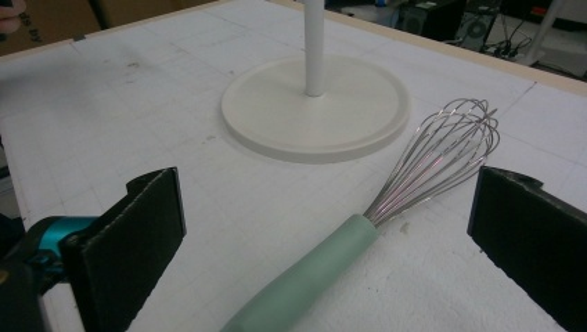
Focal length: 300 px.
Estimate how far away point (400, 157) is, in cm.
26.9
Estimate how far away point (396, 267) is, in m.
0.193
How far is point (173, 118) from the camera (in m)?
0.333
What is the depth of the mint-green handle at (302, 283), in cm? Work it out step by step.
True size ≈ 2.1 cm
Endpoints: (289, 269), (315, 297)
Apparent size = √((315 − 289)² + (297 − 269)²) = 38 px
Depth = focal length × true size / apparent size = 300 × 2.1 / 38 = 16.6 cm
